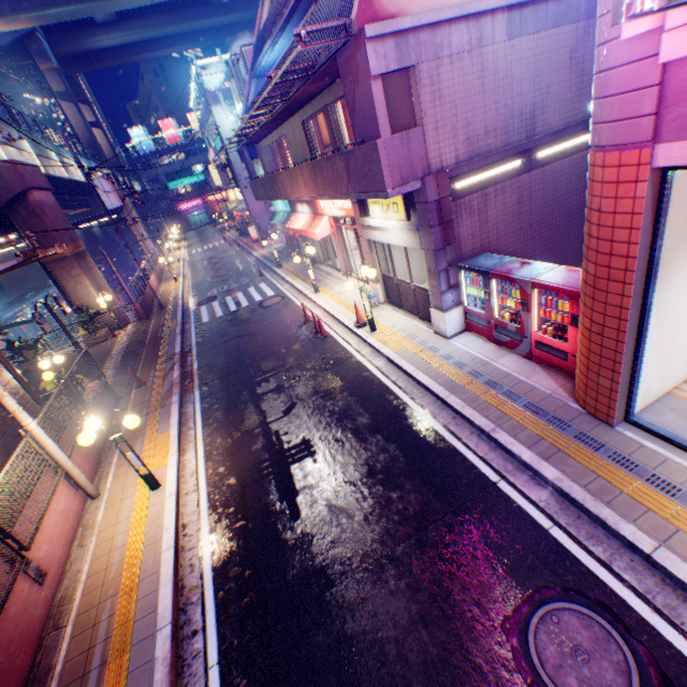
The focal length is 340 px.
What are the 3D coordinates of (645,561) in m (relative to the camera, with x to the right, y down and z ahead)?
(3.95, 2.86, 4.49)

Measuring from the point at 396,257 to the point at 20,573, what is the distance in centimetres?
1256

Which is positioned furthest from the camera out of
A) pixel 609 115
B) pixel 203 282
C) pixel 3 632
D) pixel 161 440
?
pixel 203 282

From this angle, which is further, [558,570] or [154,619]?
[154,619]

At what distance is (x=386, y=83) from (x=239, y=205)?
112 ft

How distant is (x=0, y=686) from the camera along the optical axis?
470 centimetres

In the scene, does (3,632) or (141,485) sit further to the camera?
(141,485)

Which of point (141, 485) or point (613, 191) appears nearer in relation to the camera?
point (613, 191)

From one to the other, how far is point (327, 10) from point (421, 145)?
414 centimetres

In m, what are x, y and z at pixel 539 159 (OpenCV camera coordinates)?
(5.24, -4.92, 9.18)

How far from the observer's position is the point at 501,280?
8.16 meters

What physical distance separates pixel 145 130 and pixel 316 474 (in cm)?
8682

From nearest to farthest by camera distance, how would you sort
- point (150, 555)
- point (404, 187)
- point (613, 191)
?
point (613, 191) < point (150, 555) < point (404, 187)

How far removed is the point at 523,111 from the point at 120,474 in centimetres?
1359

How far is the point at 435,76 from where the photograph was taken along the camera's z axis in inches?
291

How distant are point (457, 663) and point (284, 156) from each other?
20.6m

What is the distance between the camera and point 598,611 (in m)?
4.23

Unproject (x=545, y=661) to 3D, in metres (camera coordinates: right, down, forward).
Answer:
(2.34, 3.69, 3.98)

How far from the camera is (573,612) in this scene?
4281mm

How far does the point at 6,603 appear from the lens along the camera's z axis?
5.04 meters

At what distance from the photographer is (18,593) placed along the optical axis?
553 centimetres

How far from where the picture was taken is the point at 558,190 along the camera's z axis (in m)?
9.85

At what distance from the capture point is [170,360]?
14375mm
